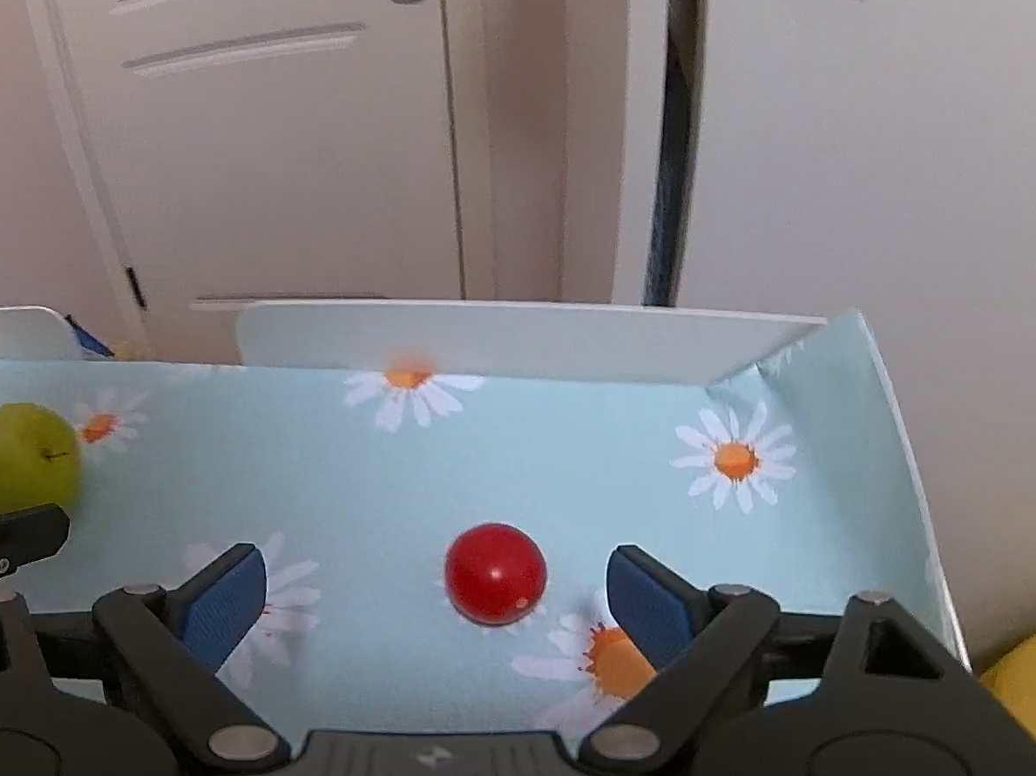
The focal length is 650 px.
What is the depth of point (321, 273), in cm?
130.5
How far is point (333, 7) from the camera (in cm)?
93.1
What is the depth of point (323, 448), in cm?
26.5
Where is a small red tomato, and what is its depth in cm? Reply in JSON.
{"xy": [495, 576], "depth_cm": 19.0}
